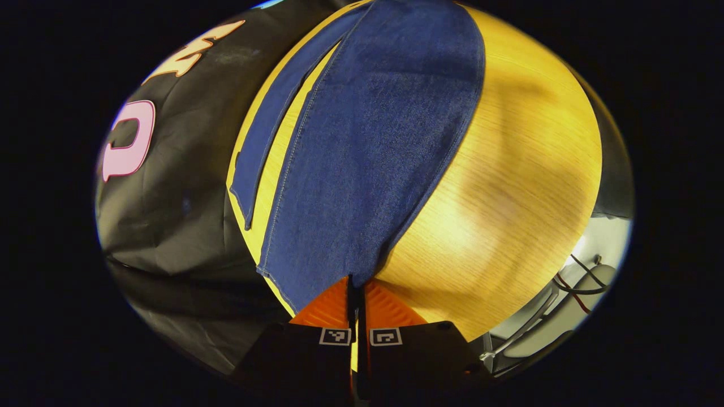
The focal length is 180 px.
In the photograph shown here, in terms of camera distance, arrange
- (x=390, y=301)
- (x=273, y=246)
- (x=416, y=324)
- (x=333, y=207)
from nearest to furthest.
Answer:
(x=416, y=324) < (x=390, y=301) < (x=333, y=207) < (x=273, y=246)

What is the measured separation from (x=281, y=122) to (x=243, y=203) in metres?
0.213

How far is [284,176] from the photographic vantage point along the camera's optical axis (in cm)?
22.1

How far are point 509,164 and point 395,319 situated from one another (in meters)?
0.120

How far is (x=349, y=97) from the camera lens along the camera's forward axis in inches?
6.09

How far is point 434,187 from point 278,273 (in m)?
0.244

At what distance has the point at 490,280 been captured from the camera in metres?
0.084

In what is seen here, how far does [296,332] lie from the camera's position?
0.060 m

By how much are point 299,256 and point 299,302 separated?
0.253 feet

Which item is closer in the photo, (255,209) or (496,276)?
(496,276)

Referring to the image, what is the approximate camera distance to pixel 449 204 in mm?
104

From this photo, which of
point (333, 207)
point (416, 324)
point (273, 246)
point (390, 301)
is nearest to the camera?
point (416, 324)

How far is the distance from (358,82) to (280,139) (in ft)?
0.529

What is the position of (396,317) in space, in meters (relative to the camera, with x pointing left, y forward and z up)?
(-0.019, 0.081, -0.069)

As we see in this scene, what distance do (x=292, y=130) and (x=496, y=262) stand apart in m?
0.282

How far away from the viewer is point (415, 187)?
114mm

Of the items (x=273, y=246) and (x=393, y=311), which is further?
(x=273, y=246)

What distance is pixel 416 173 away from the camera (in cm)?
11.4

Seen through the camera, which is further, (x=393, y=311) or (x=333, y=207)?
(x=333, y=207)

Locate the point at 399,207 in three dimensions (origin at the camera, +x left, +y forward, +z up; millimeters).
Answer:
(-26, 120, -1)

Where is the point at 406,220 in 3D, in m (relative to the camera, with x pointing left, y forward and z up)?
(-0.030, 0.120, -0.010)

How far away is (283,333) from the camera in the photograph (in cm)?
5.8

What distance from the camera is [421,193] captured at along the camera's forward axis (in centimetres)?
11.2
